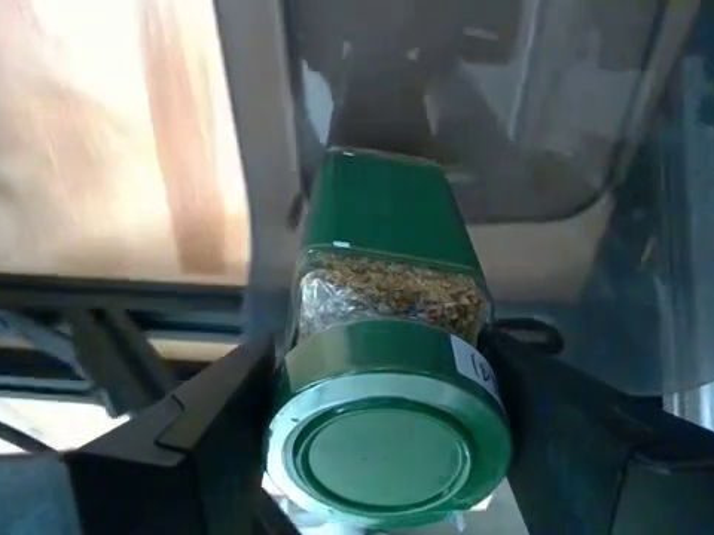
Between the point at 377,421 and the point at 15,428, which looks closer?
the point at 377,421

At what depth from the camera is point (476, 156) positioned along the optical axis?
0.184 meters

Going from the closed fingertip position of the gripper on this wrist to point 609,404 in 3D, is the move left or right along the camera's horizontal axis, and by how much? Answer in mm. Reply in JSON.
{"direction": "right", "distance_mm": 33}

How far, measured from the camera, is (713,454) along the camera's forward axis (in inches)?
2.28

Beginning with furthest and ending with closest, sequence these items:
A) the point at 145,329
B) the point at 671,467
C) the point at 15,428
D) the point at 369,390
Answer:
the point at 15,428 > the point at 145,329 > the point at 369,390 > the point at 671,467

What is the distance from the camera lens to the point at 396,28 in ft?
0.527

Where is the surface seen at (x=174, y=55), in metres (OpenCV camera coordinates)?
(-0.065, -0.075, 0.167)

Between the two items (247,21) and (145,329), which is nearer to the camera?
(247,21)

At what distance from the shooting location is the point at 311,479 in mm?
86

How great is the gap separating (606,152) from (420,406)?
5.85 inches

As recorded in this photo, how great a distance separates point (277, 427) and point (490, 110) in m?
0.139

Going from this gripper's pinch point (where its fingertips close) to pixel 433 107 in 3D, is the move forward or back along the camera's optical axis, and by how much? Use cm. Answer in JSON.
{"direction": "forward", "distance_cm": 6.5}

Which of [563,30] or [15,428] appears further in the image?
[15,428]

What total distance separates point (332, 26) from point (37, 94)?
11.5cm

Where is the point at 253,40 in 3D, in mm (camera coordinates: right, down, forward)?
(-36, -79, 165)

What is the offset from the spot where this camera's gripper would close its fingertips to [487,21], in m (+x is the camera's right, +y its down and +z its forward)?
(0.039, -0.099, 0.047)

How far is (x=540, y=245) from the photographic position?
0.208 m

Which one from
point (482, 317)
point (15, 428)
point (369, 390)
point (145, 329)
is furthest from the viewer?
point (15, 428)

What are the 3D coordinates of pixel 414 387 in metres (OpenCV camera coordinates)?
(0.009, 0.019, 0.077)

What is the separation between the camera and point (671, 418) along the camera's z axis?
67 mm

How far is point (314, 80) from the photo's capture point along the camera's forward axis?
17.1 centimetres

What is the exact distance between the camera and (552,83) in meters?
0.168

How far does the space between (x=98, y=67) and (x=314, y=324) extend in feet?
0.467

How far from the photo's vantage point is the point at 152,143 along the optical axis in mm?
187

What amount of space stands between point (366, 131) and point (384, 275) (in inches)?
3.88

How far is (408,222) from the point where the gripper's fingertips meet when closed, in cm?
3.4

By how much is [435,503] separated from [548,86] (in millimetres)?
141
